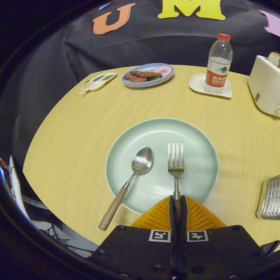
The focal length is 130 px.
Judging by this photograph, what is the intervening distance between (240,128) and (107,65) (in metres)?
0.860

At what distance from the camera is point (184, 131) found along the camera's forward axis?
0.236m

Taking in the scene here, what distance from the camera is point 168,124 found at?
25.0 centimetres

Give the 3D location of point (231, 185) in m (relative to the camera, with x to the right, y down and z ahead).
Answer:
(0.152, 0.095, 0.162)

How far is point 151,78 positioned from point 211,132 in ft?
1.028

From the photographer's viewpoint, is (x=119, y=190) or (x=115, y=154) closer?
(x=119, y=190)

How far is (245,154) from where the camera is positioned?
0.184 m

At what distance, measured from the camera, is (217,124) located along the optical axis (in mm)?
244

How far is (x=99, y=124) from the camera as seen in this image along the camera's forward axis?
34.0 cm

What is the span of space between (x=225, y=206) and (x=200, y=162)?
105 millimetres

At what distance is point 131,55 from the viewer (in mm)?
576

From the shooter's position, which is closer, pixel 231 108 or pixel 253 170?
pixel 253 170

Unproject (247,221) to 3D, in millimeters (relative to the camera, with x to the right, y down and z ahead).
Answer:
(167, 170, 108)

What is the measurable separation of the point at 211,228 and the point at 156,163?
172 millimetres

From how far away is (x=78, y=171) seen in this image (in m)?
0.270

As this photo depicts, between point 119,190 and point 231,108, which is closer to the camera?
point 119,190

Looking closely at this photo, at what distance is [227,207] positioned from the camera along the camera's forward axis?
141 millimetres
